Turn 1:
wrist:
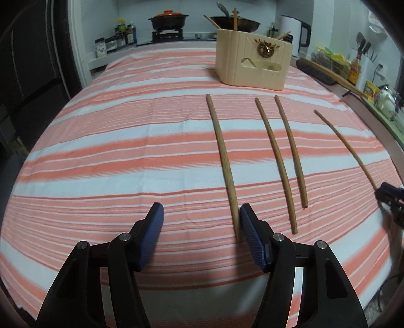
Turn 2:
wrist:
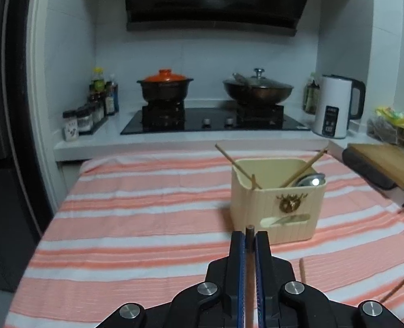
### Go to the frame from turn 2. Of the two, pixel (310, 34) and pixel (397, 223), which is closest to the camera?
Pixel (397, 223).

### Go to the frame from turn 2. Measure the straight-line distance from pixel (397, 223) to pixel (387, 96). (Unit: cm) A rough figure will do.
76 centimetres.

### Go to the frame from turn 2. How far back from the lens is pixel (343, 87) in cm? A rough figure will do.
79 centimetres.

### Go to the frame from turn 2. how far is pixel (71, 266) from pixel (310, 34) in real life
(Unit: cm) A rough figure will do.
153 centimetres.

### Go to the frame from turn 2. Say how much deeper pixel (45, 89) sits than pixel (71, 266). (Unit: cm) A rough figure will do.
33 centimetres.

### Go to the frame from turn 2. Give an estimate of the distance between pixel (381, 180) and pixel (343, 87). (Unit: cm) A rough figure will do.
41 centimetres.

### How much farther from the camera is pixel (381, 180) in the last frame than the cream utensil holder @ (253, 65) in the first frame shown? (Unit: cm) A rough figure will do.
31 centimetres.

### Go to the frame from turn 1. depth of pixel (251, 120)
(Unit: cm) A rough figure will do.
21 centimetres.

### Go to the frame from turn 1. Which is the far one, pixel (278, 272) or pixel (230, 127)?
Pixel (230, 127).

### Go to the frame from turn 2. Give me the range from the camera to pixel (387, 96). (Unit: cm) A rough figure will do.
90 centimetres.

